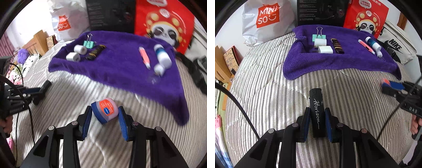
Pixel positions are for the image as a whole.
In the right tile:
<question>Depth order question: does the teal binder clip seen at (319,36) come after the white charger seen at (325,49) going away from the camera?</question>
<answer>Yep</answer>
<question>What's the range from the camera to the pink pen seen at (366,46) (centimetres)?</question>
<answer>The camera is 22.4 cm from the pink pen seen at (366,46).</answer>
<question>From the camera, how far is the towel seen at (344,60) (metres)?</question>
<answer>Estimated at 0.148 m.</answer>
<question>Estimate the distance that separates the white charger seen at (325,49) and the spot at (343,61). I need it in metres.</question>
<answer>About 0.045 m.</answer>
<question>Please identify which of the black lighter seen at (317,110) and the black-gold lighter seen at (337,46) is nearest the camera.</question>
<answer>The closer one is the black lighter.</answer>
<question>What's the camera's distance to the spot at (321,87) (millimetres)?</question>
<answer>Roughly 147 mm from the viewpoint.</answer>
